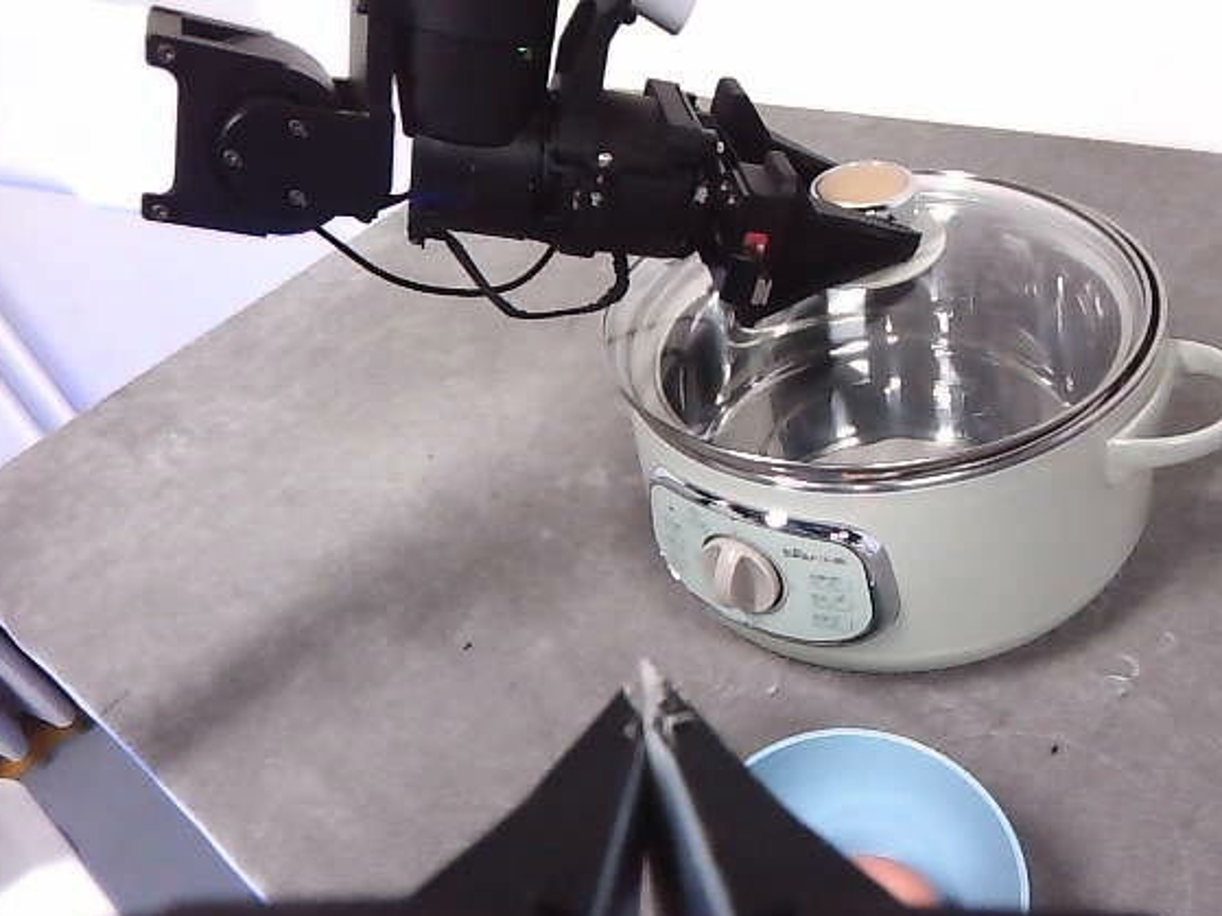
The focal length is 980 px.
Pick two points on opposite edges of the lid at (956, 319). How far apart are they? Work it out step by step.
Physical span ≈ 22.6 cm
Opposite edges: (645, 419), (1145, 259)
Apparent span = √((1145 − 645)² + (419 − 259)²) = 525 px
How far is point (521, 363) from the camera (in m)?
0.74
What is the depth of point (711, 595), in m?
0.45
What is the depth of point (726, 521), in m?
0.41
